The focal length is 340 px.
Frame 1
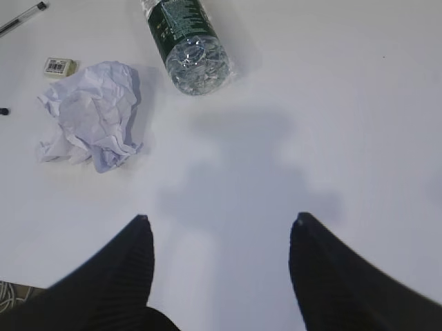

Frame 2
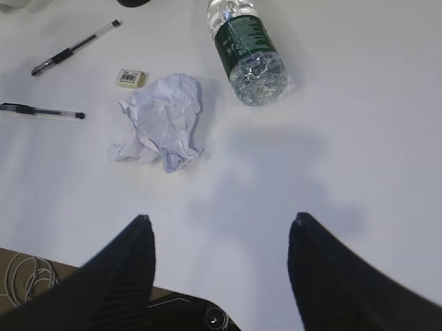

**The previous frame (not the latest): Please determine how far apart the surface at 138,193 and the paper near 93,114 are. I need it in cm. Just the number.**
8.8

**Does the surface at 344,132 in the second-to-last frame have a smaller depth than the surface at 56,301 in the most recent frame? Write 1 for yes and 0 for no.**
0

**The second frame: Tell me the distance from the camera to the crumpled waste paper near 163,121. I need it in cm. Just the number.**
35.3

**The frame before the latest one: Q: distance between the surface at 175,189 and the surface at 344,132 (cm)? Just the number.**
16.9

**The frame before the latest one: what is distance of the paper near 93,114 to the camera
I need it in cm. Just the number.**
31.8

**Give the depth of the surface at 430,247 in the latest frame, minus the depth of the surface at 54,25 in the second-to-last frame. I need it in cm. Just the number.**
-13.8

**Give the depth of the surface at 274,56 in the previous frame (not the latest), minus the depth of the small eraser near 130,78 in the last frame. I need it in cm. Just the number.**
-8.8

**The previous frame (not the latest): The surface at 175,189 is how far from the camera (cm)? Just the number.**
33.3

